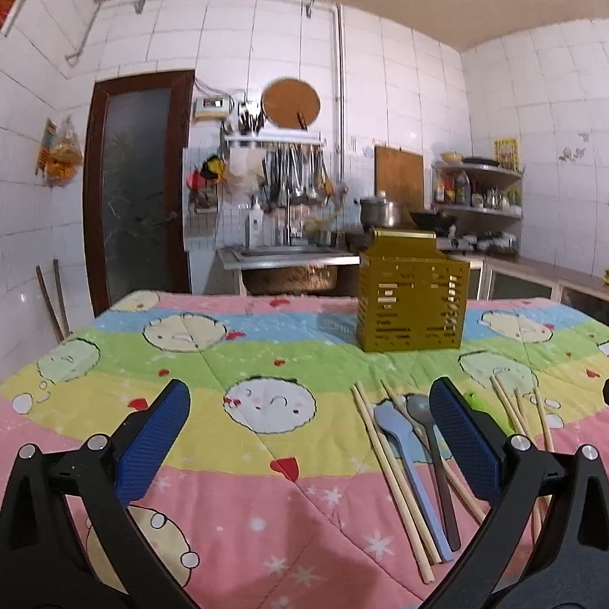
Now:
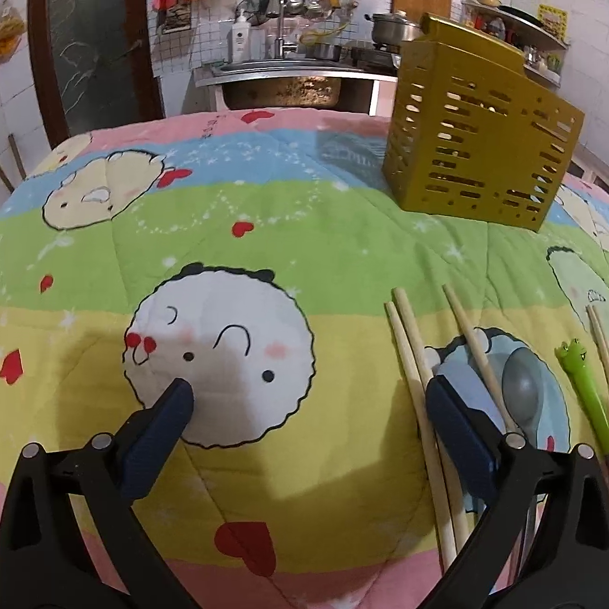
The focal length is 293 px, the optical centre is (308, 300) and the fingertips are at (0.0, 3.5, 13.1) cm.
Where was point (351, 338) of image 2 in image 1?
[334, 400]
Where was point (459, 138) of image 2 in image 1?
[389, 306]
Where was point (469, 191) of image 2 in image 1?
[401, 335]
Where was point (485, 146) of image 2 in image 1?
[405, 307]
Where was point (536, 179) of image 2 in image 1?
[445, 316]
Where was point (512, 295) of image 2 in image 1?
[424, 379]
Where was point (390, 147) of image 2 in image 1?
[358, 319]
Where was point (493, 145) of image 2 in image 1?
[409, 305]
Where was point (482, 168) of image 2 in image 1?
[406, 320]
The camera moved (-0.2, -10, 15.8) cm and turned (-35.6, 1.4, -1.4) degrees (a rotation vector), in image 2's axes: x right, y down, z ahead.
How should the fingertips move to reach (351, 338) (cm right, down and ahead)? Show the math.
In image 1: (334, 400)
Lens distortion: too large to triangulate
Estimated depth ≈ 13.4 cm
Right of the camera = (x - centre x) * depth / focal length = (351 - 308) * 13.4 / 293 = 2.0 cm
Down from the camera = (y - centre y) * depth / focal length = (338 - 300) * 13.4 / 293 = 1.7 cm
From the fingertips = (right, down, depth) - fingertips = (2.0, 1.7, 13.4) - (0.0, 3.5, 13.1) = (2.0, -1.8, 0.3) cm
If I closed now, would that point be between the fingertips? maybe
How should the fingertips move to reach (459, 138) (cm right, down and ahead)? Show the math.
In image 1: (389, 306)
Lens distortion: too large to triangulate
Estimated depth ≈ 15.7 cm
Right of the camera ≈ 10.3 cm
Down from the camera ≈ -11.0 cm
From the fingertips = (right, down, depth) - fingertips = (10.3, -11.0, 15.7) - (0.0, 3.5, 13.1) = (10.3, -14.5, 2.6) cm
If I closed now, would that point be between the fingertips? no
